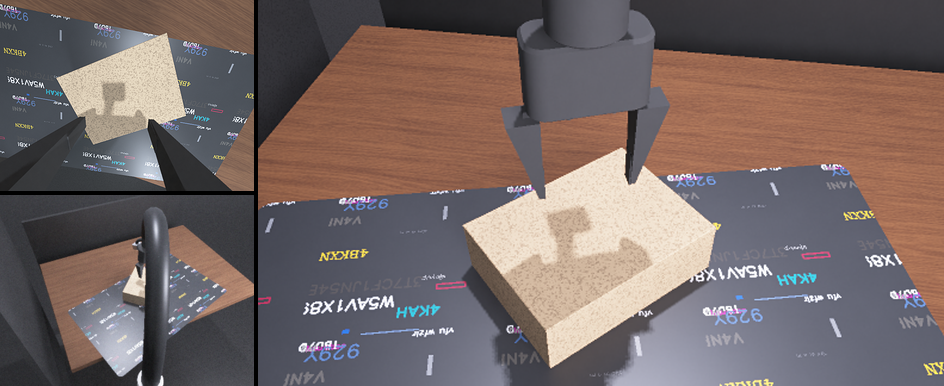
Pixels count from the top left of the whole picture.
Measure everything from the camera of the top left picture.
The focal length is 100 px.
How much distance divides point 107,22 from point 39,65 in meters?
0.175

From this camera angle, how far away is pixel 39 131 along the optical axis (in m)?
0.262

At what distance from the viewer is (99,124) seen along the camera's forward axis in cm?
18.4

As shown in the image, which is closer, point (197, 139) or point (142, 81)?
point (142, 81)

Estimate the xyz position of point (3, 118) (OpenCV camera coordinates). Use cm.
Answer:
(-32.5, 6.0, 25.2)

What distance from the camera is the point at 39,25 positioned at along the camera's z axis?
0.637 ft

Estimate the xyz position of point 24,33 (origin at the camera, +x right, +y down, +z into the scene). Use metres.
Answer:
(-0.211, -0.126, 0.198)

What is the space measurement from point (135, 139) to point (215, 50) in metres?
0.276

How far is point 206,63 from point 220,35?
5.6 centimetres

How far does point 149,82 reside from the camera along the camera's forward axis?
16.1cm

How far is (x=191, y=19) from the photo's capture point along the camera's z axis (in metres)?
0.188

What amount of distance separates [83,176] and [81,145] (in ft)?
5.458

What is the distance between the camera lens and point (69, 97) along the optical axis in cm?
17.0

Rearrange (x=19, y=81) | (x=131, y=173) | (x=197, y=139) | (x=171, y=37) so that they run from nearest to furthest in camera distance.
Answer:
(x=171, y=37) → (x=19, y=81) → (x=197, y=139) → (x=131, y=173)

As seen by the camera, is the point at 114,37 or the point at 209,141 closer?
the point at 114,37

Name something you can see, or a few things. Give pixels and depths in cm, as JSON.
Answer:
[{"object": "box", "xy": [125, 90], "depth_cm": 16.5}]

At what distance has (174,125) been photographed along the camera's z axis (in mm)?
251

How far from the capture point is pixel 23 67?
0.217 metres
